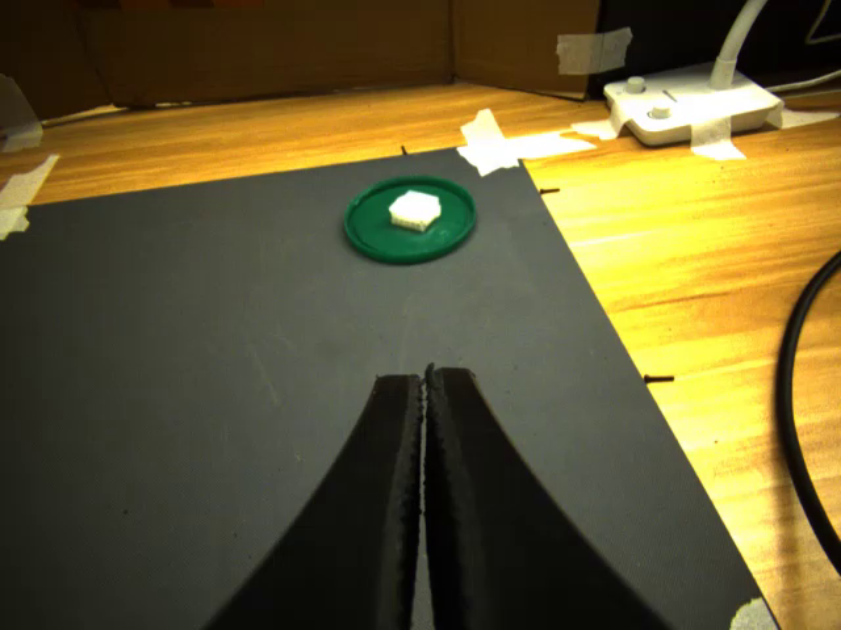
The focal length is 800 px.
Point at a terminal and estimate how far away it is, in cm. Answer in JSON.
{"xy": [414, 209], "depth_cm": 42.2}
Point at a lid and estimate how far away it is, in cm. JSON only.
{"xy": [452, 219], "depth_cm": 42.1}
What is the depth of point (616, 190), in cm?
43.3
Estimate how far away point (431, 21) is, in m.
0.510
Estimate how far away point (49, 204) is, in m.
0.464
